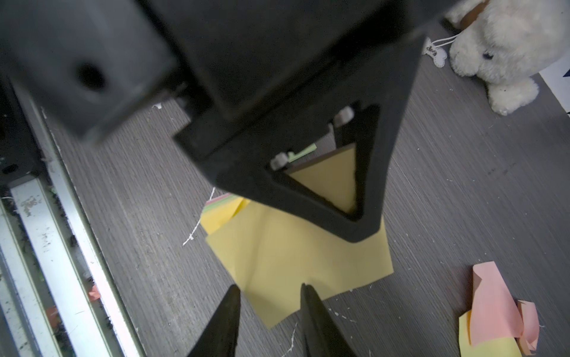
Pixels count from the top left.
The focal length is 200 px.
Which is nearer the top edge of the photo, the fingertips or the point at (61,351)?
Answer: the fingertips
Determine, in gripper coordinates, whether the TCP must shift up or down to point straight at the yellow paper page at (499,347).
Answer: down
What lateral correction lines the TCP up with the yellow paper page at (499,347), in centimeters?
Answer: right: 24.9cm
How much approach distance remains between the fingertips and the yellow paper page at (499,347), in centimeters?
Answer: roughly 6.1cm
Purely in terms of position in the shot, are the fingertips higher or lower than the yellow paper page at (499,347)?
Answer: higher
